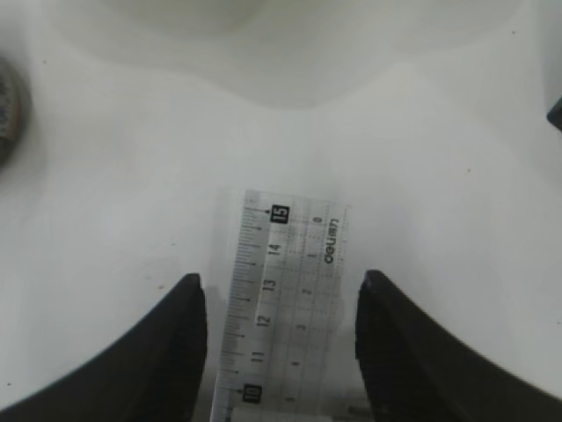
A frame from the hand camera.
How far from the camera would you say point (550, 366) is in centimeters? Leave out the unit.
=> 13.2
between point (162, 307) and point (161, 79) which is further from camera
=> point (161, 79)
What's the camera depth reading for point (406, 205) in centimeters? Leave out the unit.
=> 13.6
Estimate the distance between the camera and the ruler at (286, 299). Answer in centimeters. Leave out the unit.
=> 13.2
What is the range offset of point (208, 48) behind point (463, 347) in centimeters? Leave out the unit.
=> 5.8
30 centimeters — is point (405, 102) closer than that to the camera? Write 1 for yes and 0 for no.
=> 1
